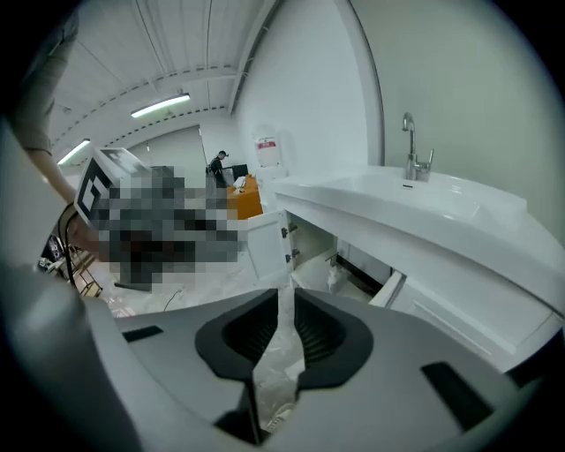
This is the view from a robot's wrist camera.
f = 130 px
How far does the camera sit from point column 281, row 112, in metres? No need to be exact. 1.23 m
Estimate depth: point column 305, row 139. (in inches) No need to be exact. 42 in
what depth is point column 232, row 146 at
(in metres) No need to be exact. 3.65 m
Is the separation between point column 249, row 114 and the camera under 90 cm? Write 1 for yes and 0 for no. 0
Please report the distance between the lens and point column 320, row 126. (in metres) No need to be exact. 0.86 m
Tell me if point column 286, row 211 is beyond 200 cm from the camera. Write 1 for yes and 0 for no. 0
